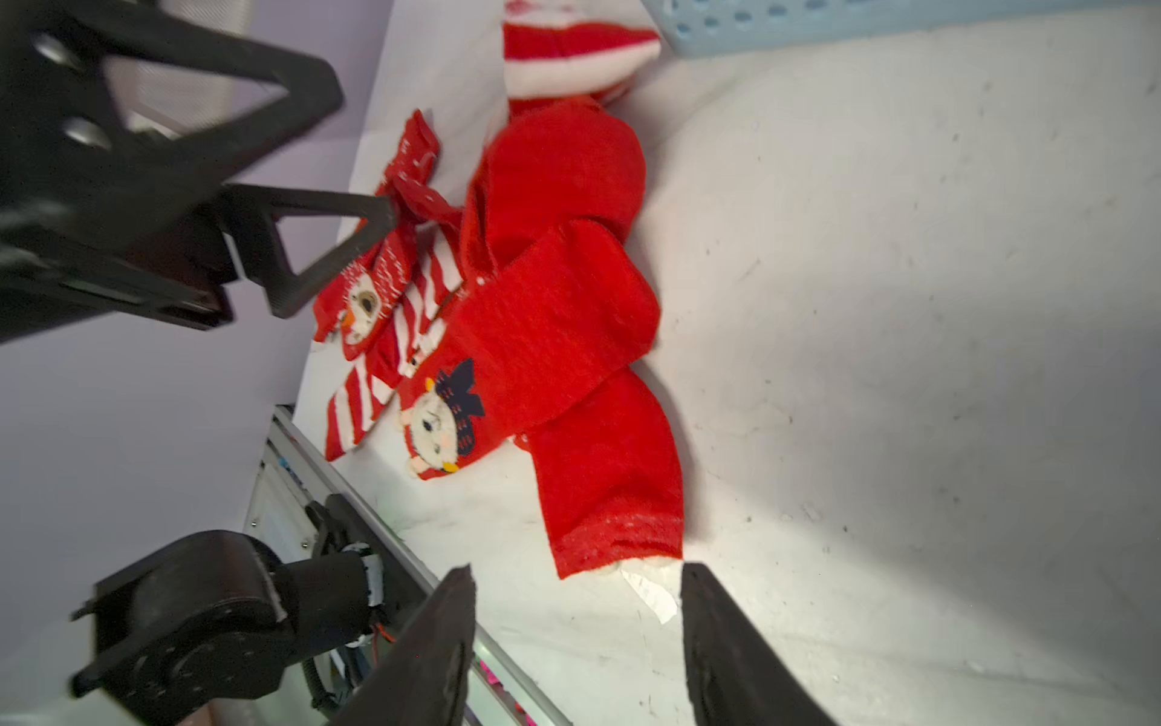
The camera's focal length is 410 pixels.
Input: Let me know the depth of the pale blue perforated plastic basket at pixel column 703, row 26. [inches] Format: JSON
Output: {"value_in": 7.7}
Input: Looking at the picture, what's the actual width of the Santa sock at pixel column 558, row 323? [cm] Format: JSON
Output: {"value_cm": 8.0}
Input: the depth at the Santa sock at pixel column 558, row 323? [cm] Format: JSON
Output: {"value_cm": 21.8}
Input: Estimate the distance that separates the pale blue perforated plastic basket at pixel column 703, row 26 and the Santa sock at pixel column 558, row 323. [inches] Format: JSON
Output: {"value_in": 5.9}
